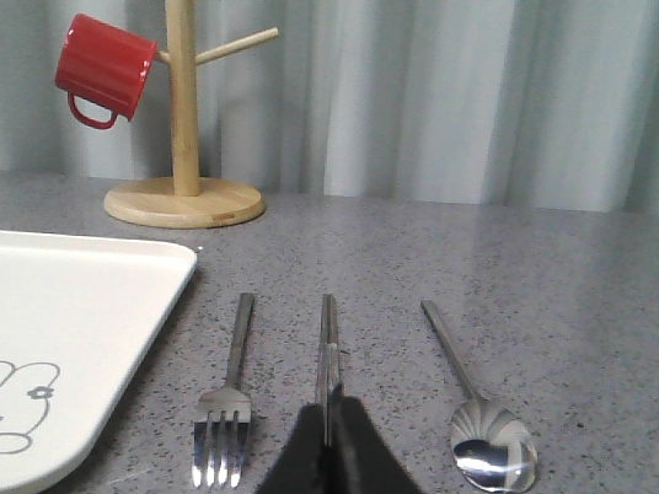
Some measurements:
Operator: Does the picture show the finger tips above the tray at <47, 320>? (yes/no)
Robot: no
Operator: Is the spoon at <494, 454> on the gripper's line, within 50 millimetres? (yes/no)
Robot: no
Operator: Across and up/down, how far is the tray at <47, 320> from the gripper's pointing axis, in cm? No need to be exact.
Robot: left by 16 centimetres and down by 7 centimetres
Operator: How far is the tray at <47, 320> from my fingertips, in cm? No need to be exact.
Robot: 29 centimetres
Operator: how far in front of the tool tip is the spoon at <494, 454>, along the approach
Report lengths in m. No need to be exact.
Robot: 0.12 metres
